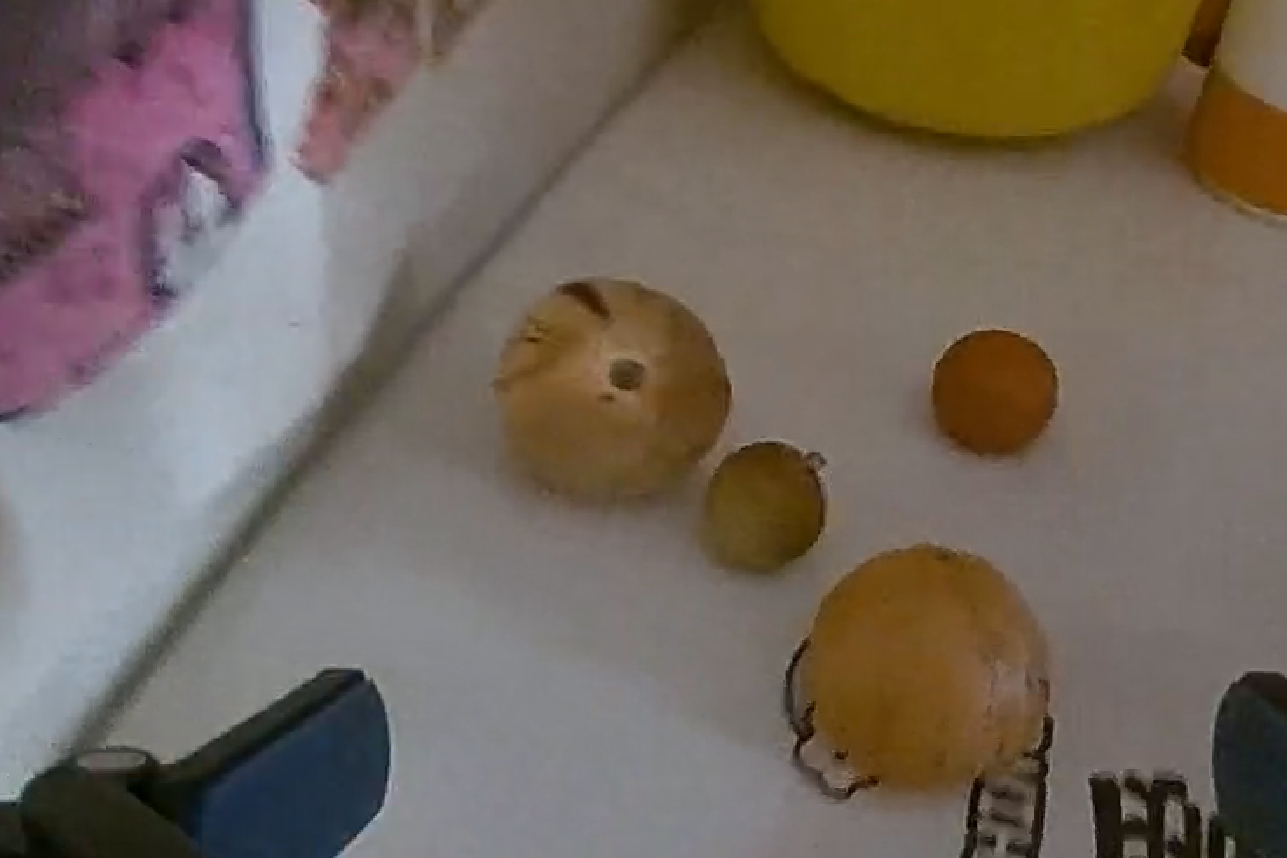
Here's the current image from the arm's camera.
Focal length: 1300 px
Query: Which side border of the image, right or left, has less space between it and the tan round melon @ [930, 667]?
A) right B) left
Result: A)
Query: If paint floods the photo upward from the bottom, does the tan round melon stay clear of it longer than the small brown fruit @ [998, 391]?
A) yes B) no
Result: B)
